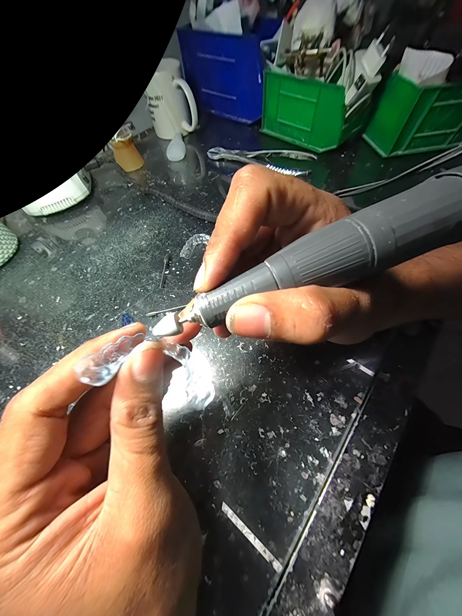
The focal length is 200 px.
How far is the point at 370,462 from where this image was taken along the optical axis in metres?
0.160

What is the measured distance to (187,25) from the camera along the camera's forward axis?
1.263ft

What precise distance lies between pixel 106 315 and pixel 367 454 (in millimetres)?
285

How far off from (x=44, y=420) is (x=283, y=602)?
7.31 inches

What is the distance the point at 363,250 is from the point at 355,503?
0.185 metres

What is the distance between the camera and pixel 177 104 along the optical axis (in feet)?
1.286

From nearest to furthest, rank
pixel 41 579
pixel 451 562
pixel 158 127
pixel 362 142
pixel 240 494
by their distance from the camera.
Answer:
pixel 41 579 < pixel 240 494 < pixel 451 562 < pixel 362 142 < pixel 158 127

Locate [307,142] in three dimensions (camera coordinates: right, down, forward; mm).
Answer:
(140, -302, 373)

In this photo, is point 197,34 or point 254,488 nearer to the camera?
point 254,488

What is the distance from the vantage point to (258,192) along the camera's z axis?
78mm

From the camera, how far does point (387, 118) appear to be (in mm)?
330

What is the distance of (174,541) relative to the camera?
77 mm

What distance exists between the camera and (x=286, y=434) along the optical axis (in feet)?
0.565

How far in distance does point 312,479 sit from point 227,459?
0.067 m

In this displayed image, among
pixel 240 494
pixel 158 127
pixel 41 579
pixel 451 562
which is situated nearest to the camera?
pixel 41 579

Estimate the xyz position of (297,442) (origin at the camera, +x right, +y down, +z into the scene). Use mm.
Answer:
(55, 111, 169)

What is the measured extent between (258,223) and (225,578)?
0.220m

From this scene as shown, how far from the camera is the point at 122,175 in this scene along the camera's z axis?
0.375m

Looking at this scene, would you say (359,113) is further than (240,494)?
Yes

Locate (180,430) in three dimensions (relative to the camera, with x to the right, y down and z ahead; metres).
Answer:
(-0.044, 0.105, 0.175)

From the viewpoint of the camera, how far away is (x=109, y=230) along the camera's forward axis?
30.7 centimetres

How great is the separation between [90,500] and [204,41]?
666 millimetres

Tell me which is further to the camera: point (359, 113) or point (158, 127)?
point (158, 127)
